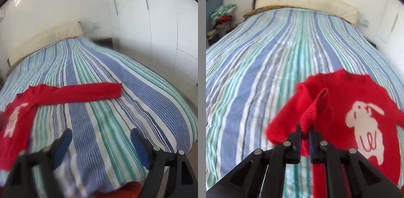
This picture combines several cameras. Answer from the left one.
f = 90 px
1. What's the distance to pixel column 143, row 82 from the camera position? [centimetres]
28.0 centimetres.
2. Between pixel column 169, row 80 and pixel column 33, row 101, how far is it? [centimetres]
123.1 centimetres.
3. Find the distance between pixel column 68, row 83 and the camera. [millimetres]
426 millimetres.
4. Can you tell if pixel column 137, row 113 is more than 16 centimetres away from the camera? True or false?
True.
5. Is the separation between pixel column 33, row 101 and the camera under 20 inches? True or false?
True.
